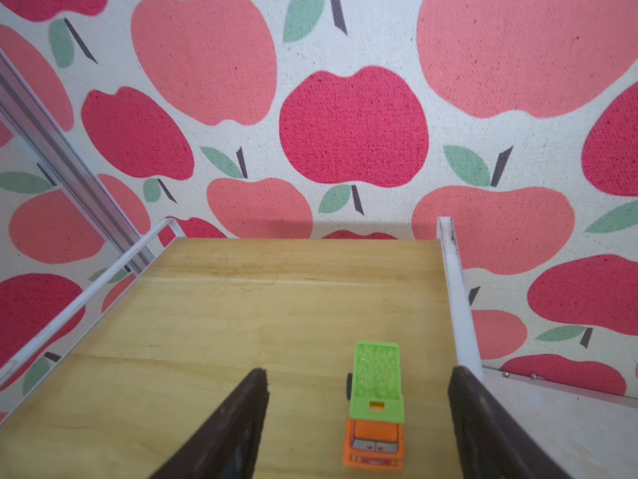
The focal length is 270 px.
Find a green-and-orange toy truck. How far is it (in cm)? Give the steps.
Pixel: (373, 446)
Edges: (350, 404), (403, 407)
Size in the image = √((403 - 350)² + (407 - 404)²) = 53 px
Physical size ≈ 2.5 cm
Distance = focal length · physical size / size in the image = 270 · 2.5 / 53 = 12.7 cm
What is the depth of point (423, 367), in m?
0.164
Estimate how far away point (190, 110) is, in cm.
35.7
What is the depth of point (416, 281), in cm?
21.4
